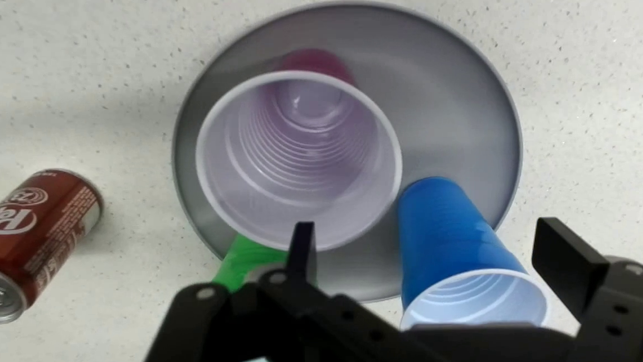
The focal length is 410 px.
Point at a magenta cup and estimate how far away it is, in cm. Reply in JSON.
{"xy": [298, 106], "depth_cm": 29.1}
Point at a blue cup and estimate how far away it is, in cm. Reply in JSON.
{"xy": [442, 242], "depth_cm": 24.9}
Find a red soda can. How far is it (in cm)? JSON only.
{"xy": [48, 213], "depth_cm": 28.0}
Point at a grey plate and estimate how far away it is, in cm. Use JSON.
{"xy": [423, 72], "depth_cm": 28.0}
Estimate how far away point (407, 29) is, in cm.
26.1
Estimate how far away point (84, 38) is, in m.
0.265
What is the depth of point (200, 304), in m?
0.101
